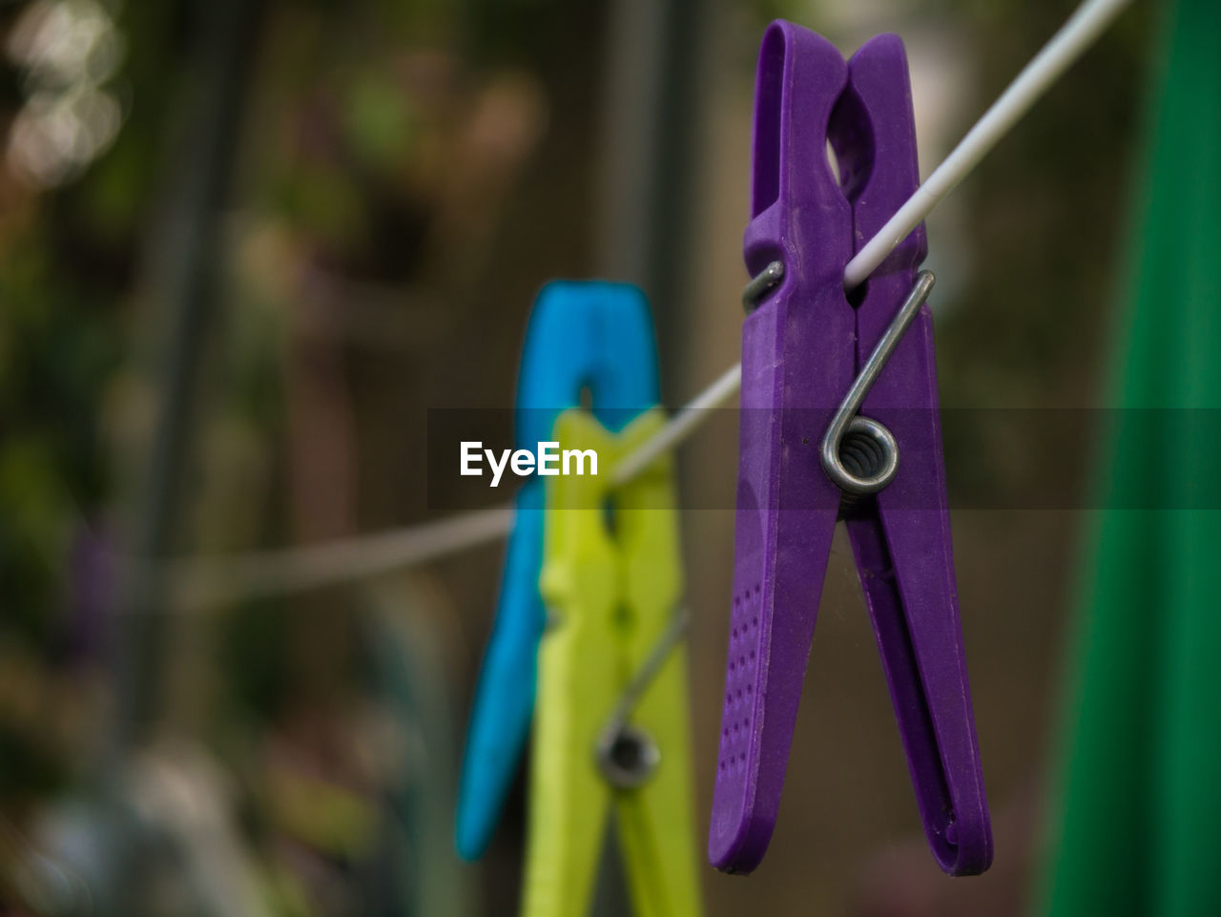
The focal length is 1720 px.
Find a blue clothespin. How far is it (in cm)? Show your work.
Position in the image: (548, 388)
Endpoints: (465, 857), (602, 286)
Apparent span = √((602 - 465)² + (857 - 286)²) = 587 px
Actual span ≈ 7.5 cm
Depth = focal length · actual span / apparent span = 1720 · 7.5 / 587 = 22.0 cm
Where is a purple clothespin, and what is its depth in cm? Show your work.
Position in the image: (842, 449)
Endpoints: (824, 40), (946, 871)
Apparent span = √((946 - 824)² + (871 - 40)²) = 840 px
Actual span ≈ 7.2 cm
Depth = focal length · actual span / apparent span = 1720 · 7.2 / 840 = 14.7 cm
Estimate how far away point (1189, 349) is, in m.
0.187
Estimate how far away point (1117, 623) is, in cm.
19.8
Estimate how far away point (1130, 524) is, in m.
0.196
